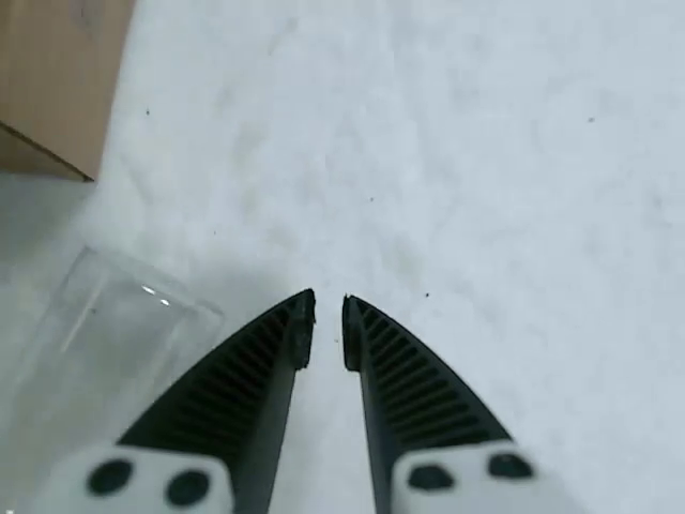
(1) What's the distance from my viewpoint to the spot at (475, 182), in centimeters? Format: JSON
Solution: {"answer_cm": 17.5}
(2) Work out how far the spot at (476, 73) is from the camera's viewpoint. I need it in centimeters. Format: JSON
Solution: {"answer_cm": 17.7}
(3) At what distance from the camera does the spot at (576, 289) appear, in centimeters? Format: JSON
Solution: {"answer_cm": 17.4}
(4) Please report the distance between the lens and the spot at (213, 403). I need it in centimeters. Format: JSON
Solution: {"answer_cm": 9.4}
